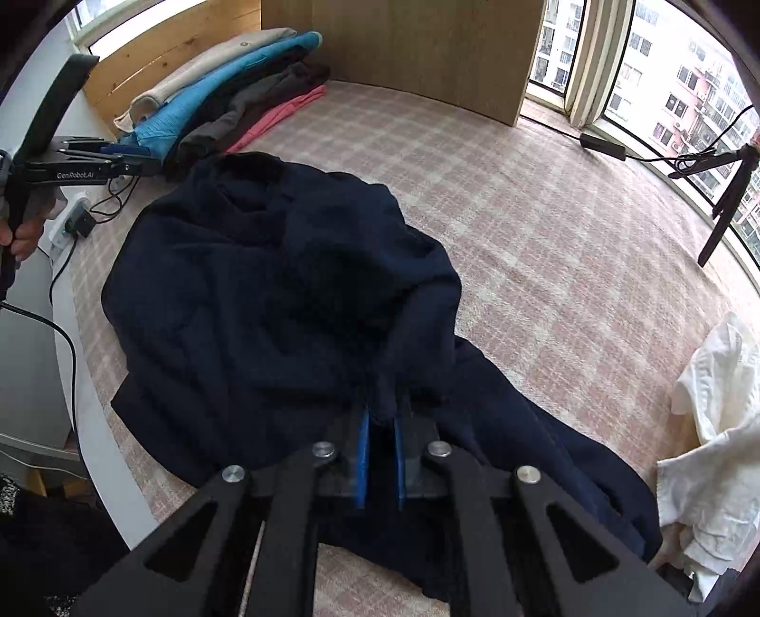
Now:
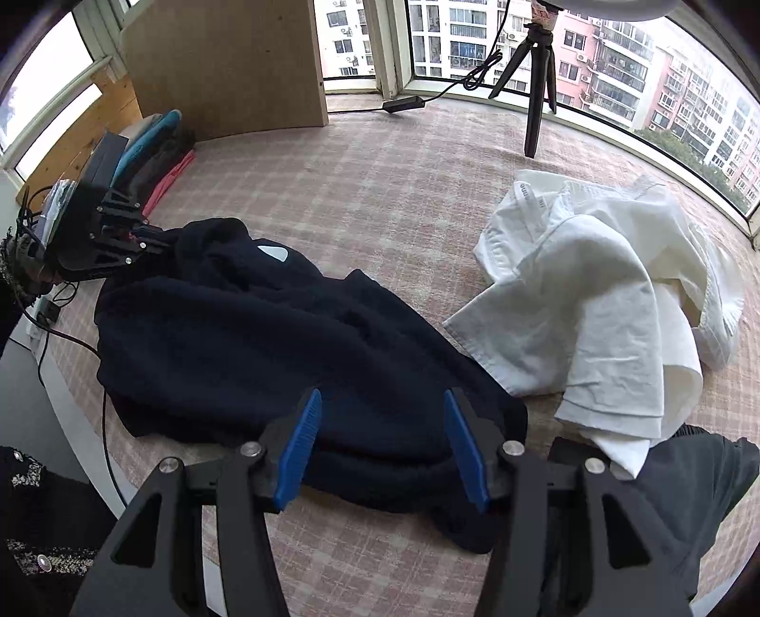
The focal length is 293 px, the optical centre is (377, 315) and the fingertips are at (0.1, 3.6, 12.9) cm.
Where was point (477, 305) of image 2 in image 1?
[690, 457]
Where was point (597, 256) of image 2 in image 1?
out of view
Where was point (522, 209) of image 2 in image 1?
[730, 359]
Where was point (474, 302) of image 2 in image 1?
[691, 455]
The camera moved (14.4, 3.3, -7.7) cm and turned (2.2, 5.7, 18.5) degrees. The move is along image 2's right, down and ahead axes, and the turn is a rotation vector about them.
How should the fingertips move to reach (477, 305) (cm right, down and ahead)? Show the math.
Match in image 1: (690, 457)
Lens distortion: too large to triangulate
Depth: about 17.7 cm
Right of the camera: about 6.3 cm
Down from the camera: about -0.6 cm
From the fingertips = (right, down, depth) - fingertips = (6.3, -0.6, 17.7) - (0.1, 3.6, 12.9) = (6.2, -4.2, 4.8) cm
Between the fingers? no
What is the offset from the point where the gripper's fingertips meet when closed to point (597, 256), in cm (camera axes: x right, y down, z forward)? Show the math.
Match in image 1: out of view, so can't triangulate
Depth: about 13.0 cm
Right of the camera: about 12.6 cm
Down from the camera: about -3.4 cm
From the fingertips = (right, down, depth) - fingertips = (12.6, -3.4, 13.0) - (0.1, 3.6, 12.9) = (12.5, -7.0, 0.1) cm
Between the fingers? no
